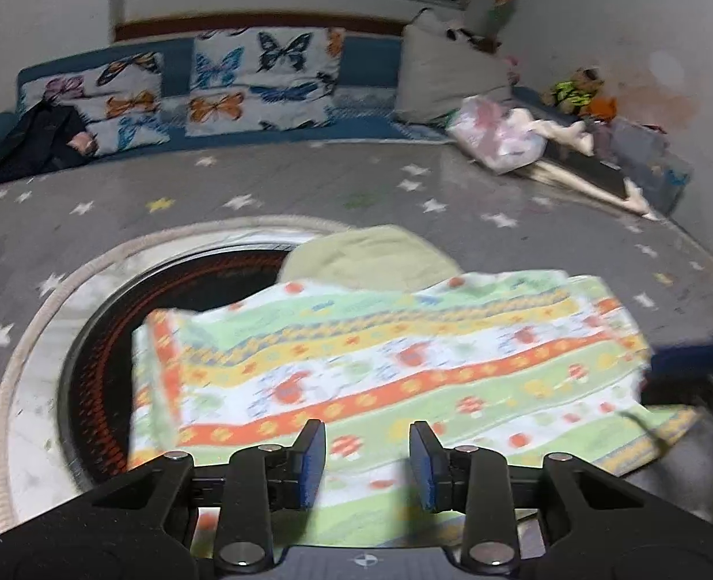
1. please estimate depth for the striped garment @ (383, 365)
21.2cm
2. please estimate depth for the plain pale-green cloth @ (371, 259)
30.3cm
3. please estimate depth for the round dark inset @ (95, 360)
21.7cm
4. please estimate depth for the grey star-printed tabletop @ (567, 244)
38.5cm
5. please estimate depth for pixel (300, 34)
150.0cm
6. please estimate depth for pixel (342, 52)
163.4cm
